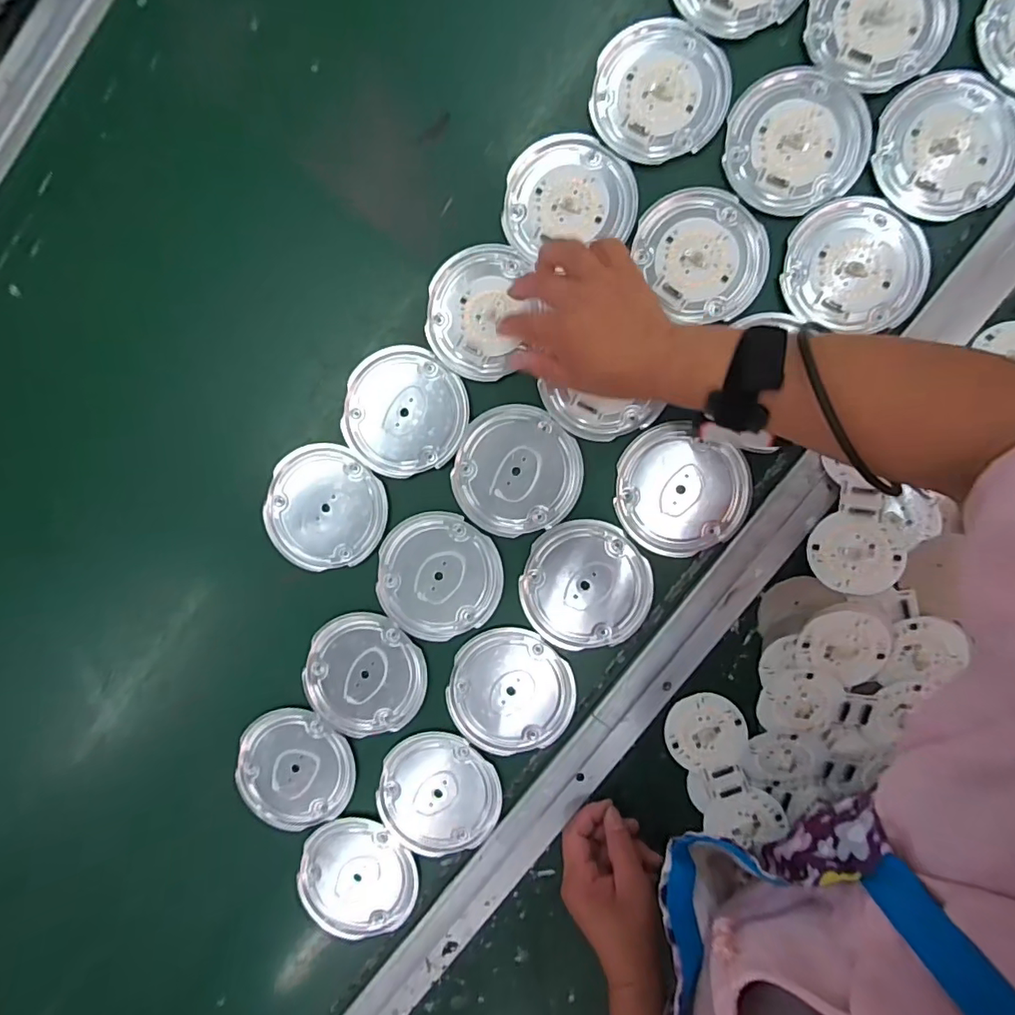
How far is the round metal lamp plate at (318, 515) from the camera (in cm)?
44.5
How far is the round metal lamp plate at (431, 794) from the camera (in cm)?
45.1
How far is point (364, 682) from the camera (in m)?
0.448
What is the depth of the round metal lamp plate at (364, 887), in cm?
45.9
